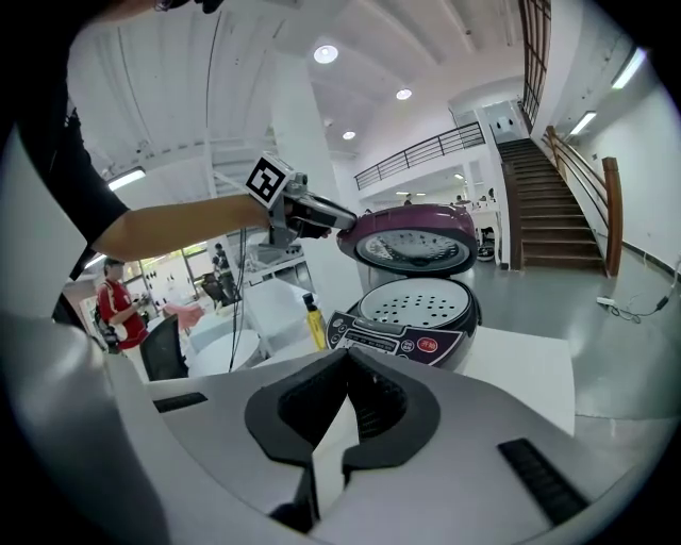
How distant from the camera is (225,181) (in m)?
0.711

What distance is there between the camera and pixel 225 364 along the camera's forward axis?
64.3 centimetres

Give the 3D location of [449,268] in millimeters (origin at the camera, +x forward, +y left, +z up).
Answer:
(372, -254, 6)

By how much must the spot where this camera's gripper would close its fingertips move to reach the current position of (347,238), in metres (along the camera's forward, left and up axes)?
(0.183, -0.002, 0.112)

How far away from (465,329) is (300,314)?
1.126 meters

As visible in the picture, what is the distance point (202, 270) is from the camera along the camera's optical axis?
4.235 meters

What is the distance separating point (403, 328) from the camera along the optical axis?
0.199 metres

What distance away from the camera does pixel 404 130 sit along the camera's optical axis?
15.768ft

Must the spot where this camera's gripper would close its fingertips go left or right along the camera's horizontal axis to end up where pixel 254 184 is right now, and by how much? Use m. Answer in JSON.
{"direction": "left", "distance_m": 0.137}

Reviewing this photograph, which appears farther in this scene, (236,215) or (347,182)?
(347,182)

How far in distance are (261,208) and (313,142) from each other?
878mm

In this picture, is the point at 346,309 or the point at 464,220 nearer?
the point at 464,220

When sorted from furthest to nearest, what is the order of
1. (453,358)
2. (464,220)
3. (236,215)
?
(236,215) > (464,220) > (453,358)

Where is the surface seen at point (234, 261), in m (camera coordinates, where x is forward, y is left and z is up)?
(0.796, 0.656, 0.055)

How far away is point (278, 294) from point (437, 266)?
69.03 inches

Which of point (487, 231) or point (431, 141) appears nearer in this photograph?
point (487, 231)

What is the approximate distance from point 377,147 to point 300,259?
732.8 centimetres

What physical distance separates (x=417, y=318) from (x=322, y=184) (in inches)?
34.21

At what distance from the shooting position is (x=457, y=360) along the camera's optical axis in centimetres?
15.8

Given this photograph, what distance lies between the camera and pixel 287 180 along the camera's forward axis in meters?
0.203

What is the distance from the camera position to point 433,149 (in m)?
4.498

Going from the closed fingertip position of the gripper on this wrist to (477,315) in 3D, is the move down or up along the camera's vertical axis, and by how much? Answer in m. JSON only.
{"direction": "down", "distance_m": 0.024}

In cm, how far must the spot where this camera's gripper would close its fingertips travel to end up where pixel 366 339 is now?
11.4

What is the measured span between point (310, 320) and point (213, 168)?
49.92 inches

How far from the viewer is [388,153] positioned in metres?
5.710

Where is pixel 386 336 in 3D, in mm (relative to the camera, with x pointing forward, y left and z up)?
(198, -48, -86)

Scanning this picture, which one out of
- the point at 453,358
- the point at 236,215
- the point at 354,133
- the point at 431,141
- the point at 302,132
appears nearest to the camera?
the point at 453,358
